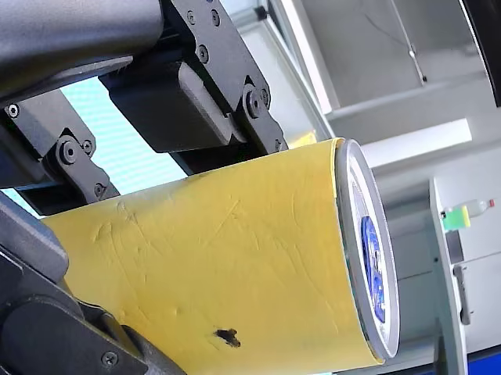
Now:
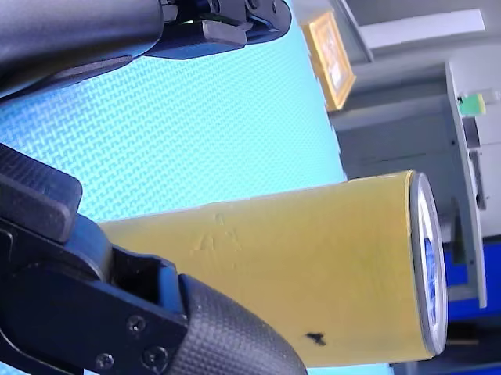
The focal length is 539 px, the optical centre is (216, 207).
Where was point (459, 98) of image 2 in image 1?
[442, 212]
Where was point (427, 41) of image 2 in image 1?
[412, 159]
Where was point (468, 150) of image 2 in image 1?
[452, 266]
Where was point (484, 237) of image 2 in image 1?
[468, 353]
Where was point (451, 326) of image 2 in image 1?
out of view
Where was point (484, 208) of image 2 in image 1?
[468, 322]
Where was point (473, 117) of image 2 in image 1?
[457, 231]
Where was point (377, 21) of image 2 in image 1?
[361, 142]
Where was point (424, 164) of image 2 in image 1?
[407, 287]
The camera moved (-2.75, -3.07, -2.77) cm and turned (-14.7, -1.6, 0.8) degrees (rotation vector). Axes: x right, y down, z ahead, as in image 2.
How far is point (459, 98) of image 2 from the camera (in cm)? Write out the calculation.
In image 1: (442, 212)
Lens distortion: too large to triangulate
Depth by eye ≈ 159.1 cm
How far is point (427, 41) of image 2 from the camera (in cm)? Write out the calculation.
In image 1: (412, 159)
Lens distortion: too large to triangulate
Depth by eye ≈ 225.4 cm
